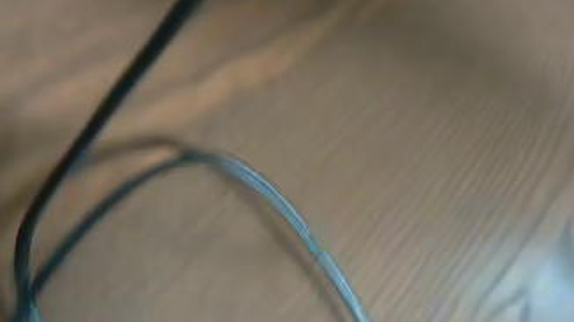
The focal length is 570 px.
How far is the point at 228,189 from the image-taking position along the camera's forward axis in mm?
250

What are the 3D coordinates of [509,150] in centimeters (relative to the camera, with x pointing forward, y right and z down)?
(38.4, 13.8, -0.6)

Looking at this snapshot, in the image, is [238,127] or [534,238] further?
[534,238]

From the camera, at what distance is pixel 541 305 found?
0.347 metres

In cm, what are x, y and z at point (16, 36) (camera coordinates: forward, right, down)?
(21.7, -10.8, -5.0)

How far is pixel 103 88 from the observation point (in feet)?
0.759

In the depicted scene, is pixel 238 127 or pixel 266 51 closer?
pixel 238 127

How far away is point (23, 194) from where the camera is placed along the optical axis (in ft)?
0.647

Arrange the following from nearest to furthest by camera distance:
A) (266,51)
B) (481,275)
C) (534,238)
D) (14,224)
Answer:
(14,224) → (266,51) → (481,275) → (534,238)

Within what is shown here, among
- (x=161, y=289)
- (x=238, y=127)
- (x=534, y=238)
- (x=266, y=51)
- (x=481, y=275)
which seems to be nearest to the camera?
(x=161, y=289)

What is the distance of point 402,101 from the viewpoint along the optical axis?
1.117ft

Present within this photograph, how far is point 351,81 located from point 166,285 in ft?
0.525

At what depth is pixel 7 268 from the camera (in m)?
0.185

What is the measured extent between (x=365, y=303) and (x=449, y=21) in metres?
0.213

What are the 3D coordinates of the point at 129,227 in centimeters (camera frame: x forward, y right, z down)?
(21.7, -6.2, 2.6)

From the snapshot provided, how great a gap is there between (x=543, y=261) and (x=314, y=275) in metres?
0.172

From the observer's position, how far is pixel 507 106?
400 mm

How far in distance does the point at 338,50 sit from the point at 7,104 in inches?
7.22

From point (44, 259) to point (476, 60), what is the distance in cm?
31.0

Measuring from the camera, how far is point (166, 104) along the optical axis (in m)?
0.247

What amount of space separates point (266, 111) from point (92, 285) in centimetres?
12.0

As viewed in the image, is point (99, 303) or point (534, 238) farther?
point (534, 238)

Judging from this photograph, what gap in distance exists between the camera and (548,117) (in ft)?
1.392
